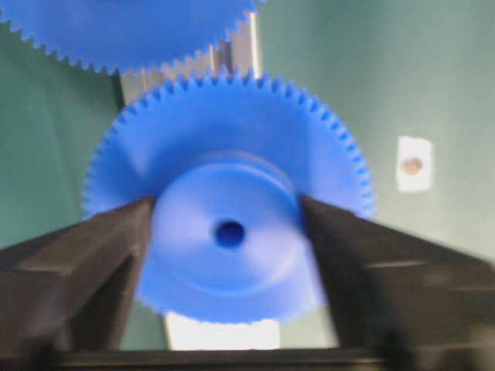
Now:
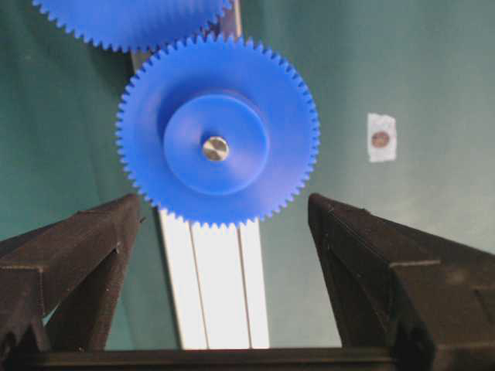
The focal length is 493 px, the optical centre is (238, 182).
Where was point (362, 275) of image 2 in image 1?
on the gripper
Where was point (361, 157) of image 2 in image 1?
[389, 186]
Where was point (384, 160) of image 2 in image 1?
[415, 189]
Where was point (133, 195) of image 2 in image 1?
moved
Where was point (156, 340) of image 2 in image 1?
out of view
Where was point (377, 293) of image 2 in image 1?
on the gripper
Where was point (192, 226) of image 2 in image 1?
hidden
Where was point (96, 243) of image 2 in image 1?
on the gripper
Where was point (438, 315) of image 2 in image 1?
on the gripper
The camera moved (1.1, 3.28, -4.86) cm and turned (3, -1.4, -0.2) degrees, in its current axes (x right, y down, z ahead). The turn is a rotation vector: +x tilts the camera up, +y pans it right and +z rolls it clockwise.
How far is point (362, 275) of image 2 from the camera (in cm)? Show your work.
In image 1: it moves with the camera, so can't triangulate
Estimated depth ≈ 11.1 cm
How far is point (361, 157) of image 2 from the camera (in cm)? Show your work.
In image 1: (389, 186)
Lens distortion: small
Without the rotation = (389, 186) rotated by (-3, 1.4, 0.2) degrees = (403, 213)
Disparity in y = 213 - 157 = 56 px
Pixels from centre = 213 - 182 = 31 px
Depth = (focal length · move down - pixels from centre · move ahead) / disparity = (493 · 3.28 - 31 · (-4.86)) / 56 = (1617.04 - (-150.66)) / 56 = 1767.7 / 56 = 31.6 cm
